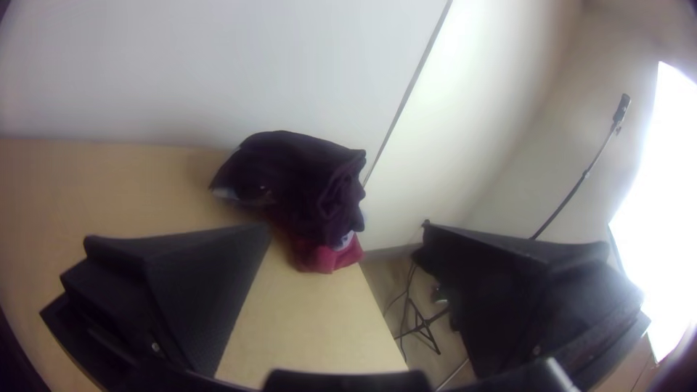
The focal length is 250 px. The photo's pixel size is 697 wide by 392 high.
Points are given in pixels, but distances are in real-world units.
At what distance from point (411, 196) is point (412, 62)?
2.212ft

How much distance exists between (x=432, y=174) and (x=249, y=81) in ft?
2.930

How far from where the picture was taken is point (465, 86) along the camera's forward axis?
33.68 inches

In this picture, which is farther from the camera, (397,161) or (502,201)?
(502,201)

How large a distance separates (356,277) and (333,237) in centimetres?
10.4

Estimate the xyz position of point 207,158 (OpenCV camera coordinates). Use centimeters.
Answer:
(-32.6, -1.8, 50.8)

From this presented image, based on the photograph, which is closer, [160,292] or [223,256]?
[160,292]

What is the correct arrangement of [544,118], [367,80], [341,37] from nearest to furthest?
[341,37], [367,80], [544,118]

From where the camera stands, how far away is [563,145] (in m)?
1.015

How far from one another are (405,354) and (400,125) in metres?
1.181

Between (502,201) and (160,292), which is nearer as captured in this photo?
(160,292)

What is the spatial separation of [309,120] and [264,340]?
60.0 centimetres

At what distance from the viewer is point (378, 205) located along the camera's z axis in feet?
3.742

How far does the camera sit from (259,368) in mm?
229

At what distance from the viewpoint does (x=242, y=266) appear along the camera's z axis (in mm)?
78

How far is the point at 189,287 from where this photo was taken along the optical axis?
5.0 cm

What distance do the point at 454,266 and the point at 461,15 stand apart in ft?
2.782

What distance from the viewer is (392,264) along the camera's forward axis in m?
1.514

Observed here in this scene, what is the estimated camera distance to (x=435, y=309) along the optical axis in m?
1.312

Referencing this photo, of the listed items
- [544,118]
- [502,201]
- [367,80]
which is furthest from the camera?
[502,201]

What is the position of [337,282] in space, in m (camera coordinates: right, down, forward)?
(-0.020, 0.195, 0.387)

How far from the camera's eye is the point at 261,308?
30.3cm

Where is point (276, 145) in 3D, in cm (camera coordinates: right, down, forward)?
(-12.6, -3.6, 41.8)
